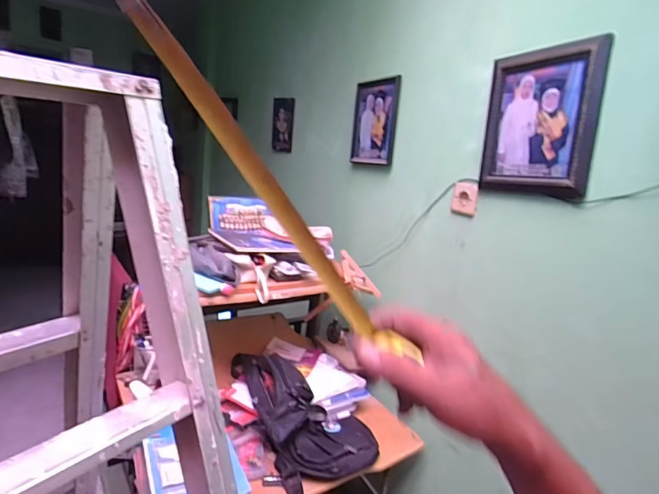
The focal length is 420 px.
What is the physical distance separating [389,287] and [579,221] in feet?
2.086

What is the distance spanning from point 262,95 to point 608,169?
5.923ft

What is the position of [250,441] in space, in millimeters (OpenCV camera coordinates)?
(-212, 524, 1119)

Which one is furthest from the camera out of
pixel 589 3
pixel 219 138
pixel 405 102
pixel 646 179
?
pixel 405 102

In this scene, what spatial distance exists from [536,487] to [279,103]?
79.55 inches

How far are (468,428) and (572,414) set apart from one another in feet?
2.979

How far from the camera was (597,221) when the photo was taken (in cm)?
84.2

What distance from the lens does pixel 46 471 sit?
354 millimetres

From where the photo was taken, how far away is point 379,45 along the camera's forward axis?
1393 mm

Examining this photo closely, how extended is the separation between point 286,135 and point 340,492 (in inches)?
59.99

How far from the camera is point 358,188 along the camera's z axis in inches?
59.78

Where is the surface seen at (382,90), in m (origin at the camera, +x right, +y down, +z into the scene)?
(0.172, -0.515, 1.364)

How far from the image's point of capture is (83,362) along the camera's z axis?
2.059ft

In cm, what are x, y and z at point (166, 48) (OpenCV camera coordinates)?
(-9.1, -11.1, 23.2)

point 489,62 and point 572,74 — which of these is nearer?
point 572,74

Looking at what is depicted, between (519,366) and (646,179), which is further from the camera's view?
(519,366)

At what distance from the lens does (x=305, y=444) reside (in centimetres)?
112.1

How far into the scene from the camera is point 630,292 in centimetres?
71.1

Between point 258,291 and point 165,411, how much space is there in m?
0.655

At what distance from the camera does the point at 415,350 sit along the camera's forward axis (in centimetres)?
35.3

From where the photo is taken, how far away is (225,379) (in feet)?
4.401

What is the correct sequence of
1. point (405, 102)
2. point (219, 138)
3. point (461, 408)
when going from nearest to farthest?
1. point (219, 138)
2. point (461, 408)
3. point (405, 102)

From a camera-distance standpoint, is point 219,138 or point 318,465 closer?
point 219,138
